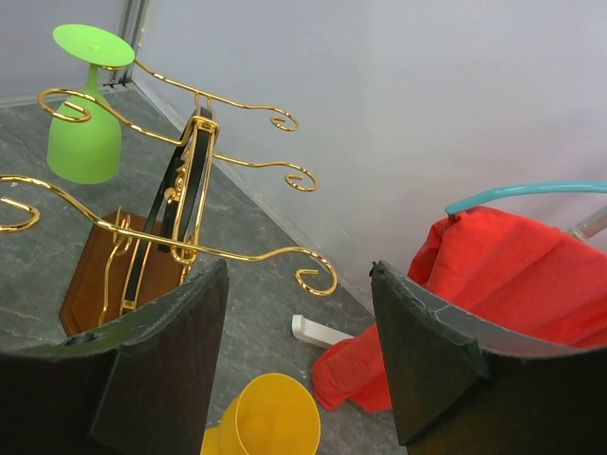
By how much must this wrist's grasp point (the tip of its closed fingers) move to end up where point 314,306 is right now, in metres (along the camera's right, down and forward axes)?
(0.022, 0.121, 0.506)

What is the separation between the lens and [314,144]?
0.64m

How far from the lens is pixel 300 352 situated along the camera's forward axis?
1.909 ft

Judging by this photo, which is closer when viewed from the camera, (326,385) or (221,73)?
(326,385)

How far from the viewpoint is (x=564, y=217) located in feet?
1.64

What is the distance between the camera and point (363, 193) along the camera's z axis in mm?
631

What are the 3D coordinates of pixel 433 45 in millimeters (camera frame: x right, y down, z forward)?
(176, -247, 496)

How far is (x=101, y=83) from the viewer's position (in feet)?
2.56

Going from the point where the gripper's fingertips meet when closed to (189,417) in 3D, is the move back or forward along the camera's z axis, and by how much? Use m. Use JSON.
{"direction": "back", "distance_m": 0.052}

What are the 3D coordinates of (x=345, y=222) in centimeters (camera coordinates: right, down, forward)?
(7.7, -1.2, 67.1)

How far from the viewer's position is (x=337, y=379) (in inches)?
19.71

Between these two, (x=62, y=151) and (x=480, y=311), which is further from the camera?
(x=62, y=151)

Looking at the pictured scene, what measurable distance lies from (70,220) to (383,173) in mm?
474

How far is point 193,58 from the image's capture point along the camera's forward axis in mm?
710

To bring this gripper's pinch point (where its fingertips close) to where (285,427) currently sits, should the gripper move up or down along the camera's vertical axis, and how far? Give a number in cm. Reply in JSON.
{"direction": "down", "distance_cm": 18.4}

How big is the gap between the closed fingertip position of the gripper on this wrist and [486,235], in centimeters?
26.2

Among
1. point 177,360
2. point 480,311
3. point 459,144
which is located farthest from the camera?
point 459,144

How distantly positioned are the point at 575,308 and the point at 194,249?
404mm

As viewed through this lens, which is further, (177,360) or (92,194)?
(92,194)

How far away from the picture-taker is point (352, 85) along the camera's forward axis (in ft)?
1.88

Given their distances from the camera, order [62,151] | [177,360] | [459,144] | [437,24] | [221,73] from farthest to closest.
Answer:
[221,73] > [459,144] > [437,24] > [62,151] > [177,360]

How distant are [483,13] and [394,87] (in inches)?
5.46

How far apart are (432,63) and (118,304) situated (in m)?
0.53

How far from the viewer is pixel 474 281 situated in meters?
0.37

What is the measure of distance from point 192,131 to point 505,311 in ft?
1.24

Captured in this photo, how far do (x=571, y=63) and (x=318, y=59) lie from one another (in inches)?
13.31

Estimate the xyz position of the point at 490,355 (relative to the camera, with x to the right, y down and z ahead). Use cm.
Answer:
(3.0, 2.0, 5.8)
